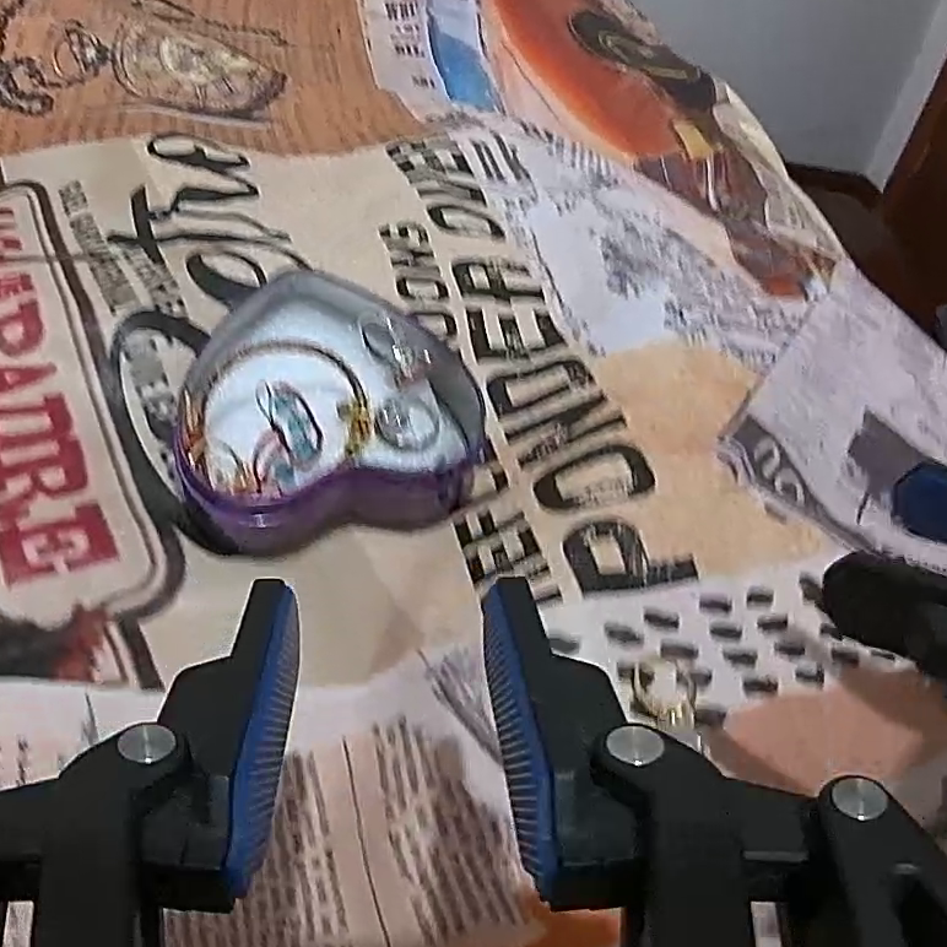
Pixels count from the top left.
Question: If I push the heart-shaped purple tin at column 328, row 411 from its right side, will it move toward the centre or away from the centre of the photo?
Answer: away from the centre

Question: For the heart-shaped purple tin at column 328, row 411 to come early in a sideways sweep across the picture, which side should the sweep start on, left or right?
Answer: left

